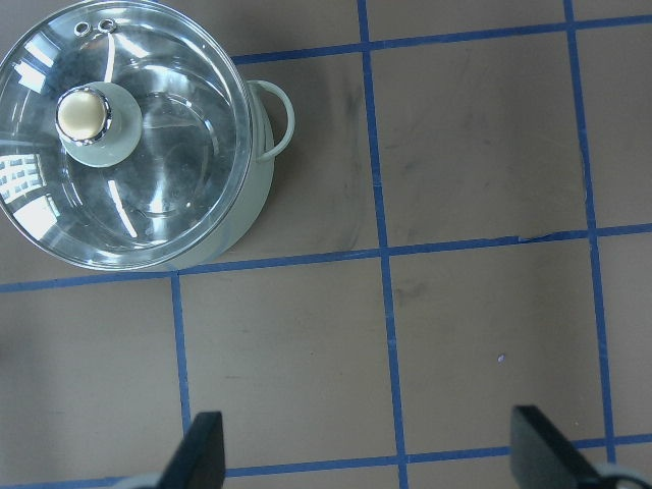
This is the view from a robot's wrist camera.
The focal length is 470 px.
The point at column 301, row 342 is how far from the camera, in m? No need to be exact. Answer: It's about 0.54 m away.
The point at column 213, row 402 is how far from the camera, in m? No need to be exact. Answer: It's about 0.54 m away.
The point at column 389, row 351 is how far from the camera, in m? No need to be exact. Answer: It's about 0.54 m away.
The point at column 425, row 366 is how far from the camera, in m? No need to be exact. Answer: It's about 0.54 m away.
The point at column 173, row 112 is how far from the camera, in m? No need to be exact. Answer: It's about 0.47 m away.
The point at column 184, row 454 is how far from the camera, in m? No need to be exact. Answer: It's about 0.12 m away.
